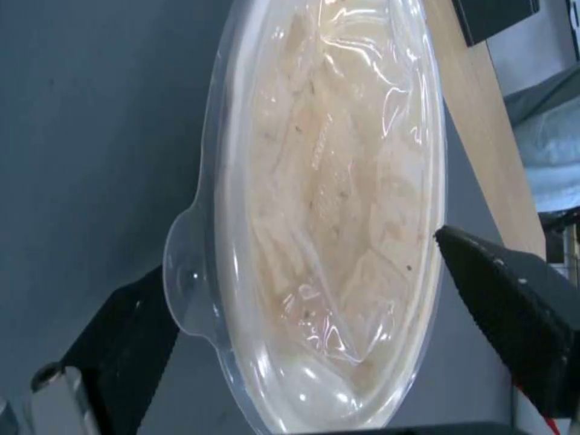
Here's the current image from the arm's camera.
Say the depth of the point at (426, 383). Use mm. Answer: 285
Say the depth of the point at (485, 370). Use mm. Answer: 407
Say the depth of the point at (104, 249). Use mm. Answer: 117
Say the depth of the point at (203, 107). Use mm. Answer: 151
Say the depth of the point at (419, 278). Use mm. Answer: 173
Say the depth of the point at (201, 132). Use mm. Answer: 149
